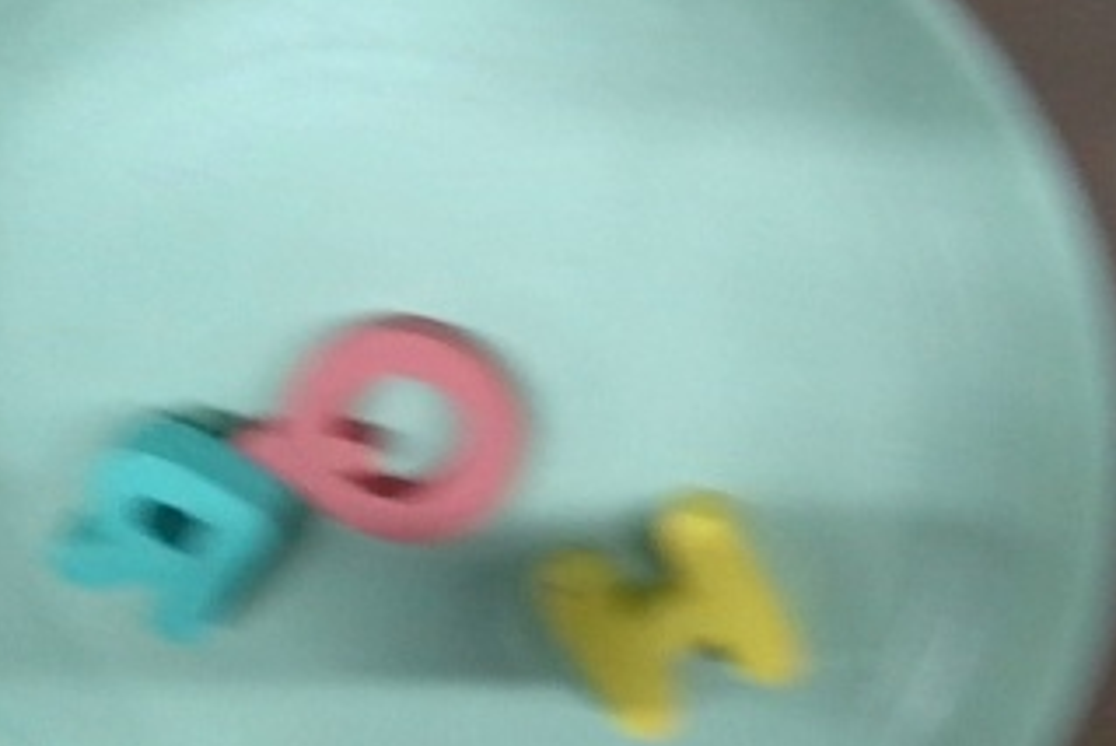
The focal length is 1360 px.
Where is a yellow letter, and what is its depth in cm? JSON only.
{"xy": [673, 614], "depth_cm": 19.8}
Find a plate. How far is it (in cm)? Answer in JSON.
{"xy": [344, 15], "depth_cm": 17.7}
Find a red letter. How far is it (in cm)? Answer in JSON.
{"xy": [397, 436], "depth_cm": 19.6}
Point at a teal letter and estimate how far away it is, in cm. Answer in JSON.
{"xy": [180, 523], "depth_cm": 19.4}
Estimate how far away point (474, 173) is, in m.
0.184
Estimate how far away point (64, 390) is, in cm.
19.7
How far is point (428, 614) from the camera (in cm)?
20.8
